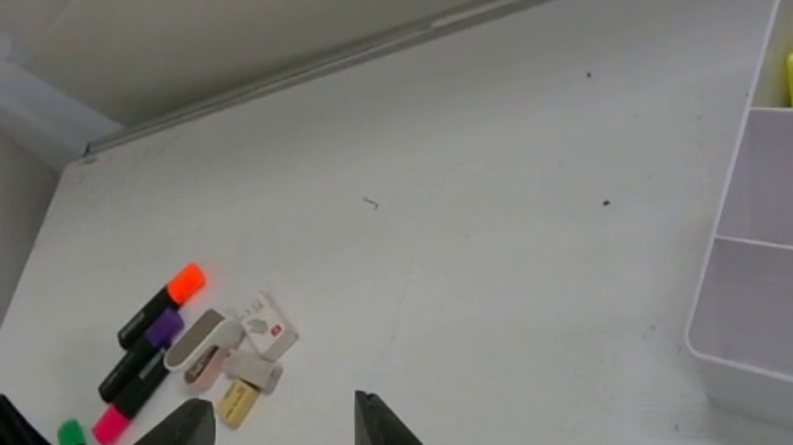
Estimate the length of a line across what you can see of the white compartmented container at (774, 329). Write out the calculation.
Actual size ≈ 18.1 cm
Opposite edges: (773, 7), (773, 419)
Apparent size = 419 - 7 = 412 px
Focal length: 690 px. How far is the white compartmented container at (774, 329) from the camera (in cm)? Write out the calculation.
Distance = focal length · actual size / apparent size = 690 · 18.1 / 412 = 30.3 cm
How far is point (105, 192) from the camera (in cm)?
81.5
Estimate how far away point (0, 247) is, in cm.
90.5
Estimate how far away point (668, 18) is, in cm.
46.6
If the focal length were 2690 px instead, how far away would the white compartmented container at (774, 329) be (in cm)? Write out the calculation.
Distance = focal length · actual size / apparent size = 2690 · 18.1 / 412 = 118.2 cm
